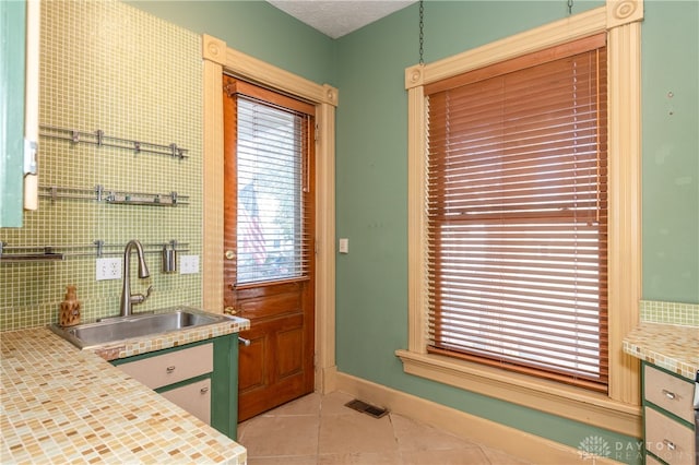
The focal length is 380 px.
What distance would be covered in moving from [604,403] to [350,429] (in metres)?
1.47

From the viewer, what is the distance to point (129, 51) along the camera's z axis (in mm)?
2049

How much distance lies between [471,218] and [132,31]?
7.31ft

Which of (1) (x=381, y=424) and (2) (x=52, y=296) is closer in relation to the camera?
(2) (x=52, y=296)

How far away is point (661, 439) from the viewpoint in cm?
144

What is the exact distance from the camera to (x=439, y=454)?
7.27 ft

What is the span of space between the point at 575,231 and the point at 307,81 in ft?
7.06

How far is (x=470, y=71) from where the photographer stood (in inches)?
96.0

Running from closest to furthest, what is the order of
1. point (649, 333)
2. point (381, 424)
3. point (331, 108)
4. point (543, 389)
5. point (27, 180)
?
point (27, 180)
point (649, 333)
point (543, 389)
point (381, 424)
point (331, 108)

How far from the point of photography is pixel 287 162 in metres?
2.94

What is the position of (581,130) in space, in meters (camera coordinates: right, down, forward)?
(1.26, -0.55, 2.06)

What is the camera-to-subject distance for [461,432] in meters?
2.42

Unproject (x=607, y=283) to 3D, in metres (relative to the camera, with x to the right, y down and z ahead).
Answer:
(1.34, 0.26, 1.97)

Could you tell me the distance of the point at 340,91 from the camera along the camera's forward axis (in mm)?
3193

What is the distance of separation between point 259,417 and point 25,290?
5.38 feet

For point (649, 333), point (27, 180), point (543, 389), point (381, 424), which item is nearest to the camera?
point (27, 180)

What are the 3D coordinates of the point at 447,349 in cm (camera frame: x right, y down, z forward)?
(66, 79, 256)

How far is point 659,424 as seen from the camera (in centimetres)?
146

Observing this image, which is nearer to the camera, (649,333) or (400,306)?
(649,333)

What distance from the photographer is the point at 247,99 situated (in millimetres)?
2645

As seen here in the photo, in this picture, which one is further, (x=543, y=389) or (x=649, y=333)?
(x=543, y=389)

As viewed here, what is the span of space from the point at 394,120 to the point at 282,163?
2.96ft

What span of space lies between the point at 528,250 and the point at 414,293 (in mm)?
810
